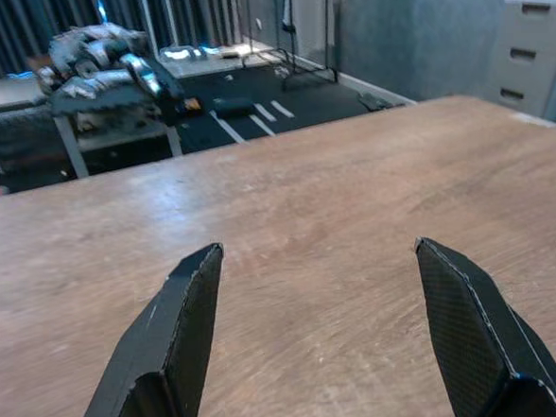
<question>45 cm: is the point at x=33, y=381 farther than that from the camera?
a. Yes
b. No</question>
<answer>b. No</answer>
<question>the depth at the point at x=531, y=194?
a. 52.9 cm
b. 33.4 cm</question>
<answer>b. 33.4 cm</answer>
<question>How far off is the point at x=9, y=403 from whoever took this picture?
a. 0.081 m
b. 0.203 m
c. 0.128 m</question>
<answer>b. 0.203 m</answer>
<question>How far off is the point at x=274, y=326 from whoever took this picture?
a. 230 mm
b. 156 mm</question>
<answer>a. 230 mm</answer>
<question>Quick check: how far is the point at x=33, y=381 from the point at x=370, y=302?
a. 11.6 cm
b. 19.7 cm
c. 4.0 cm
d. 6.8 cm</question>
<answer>b. 19.7 cm</answer>
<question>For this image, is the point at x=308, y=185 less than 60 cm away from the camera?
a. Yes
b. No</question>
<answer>a. Yes</answer>
